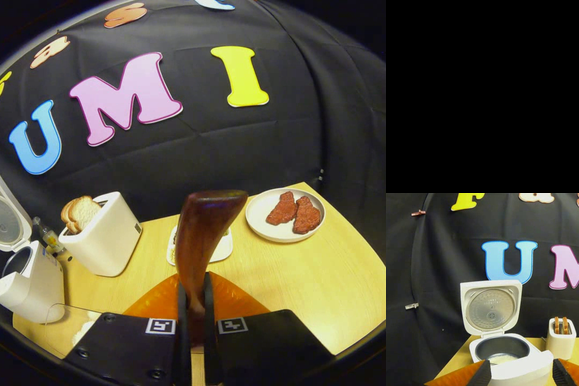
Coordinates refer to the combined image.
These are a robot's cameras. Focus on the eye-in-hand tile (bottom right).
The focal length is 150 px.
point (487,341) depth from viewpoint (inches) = 21.8
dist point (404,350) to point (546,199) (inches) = 58.0
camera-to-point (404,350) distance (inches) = 30.7
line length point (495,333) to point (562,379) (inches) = 21.0
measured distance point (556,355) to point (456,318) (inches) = 27.5
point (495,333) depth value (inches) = 23.8
